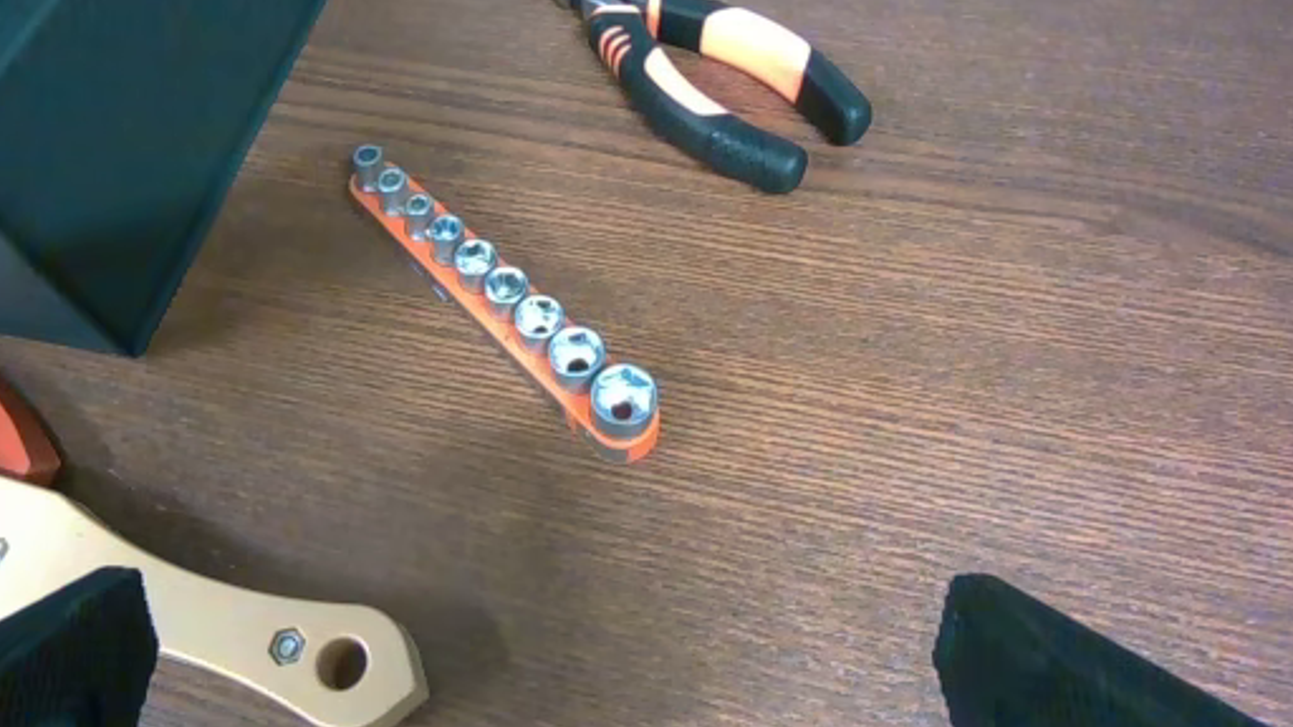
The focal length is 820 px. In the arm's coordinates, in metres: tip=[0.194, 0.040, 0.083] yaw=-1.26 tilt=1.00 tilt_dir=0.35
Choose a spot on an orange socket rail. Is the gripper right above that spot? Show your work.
Orange socket rail: at (619, 448)
Where the gripper would land: (568, 717)
Gap right in the picture ~ 0.013 m
Gap up in the picture ~ 0.058 m
Picture right, in the arm's axes = (cos(yaw), sin(yaw)) = (cos(-1.26), sin(-1.26)) = (0.306, -0.952)
Picture up, in the arm's axes = (-sin(yaw), cos(yaw)) = (0.952, 0.306)
Move = gap right * picture right + gap up * picture up = 0.013 * (0.306, -0.952) + 0.058 * (0.952, 0.306) = (0.059, 0.005) m
Goal = tip + move = (0.194, 0.040) + (0.059, 0.005) = (0.253, 0.045) m
Length of the move = sqrt(0.059**2 + 0.005**2) = 0.059 m
Lined up (within 0.02 m)? 0.059 >= 0.02, so no
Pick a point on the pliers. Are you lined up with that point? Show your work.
Pliers: at (632, 16)
Where the gripper would land: (568, 717)
Gap right in the picture ~ 0.023 m
Gap up in the picture ~ 0.207 m
Picture right, in the arm's axes = (cos(yaw), sin(yaw)) = (cos(-1.26), sin(-1.26)) = (0.306, -0.952)
Picture up, in the arm's axes = (-sin(yaw), cos(yaw)) = (0.952, 0.306)
Move = gap right * picture right + gap up * picture up = 0.023 * (0.306, -0.952) + 0.207 * (0.952, 0.306) = (0.204, 0.041) m
Goal = tip + move = (0.194, 0.040) + (0.204, 0.041) = (0.398, 0.081) m
Length of the move = sqrt(0.204**2 + 0.041**2) = 0.208 m
Lined up (within 0.02 m)? 0.208 >= 0.02, so no
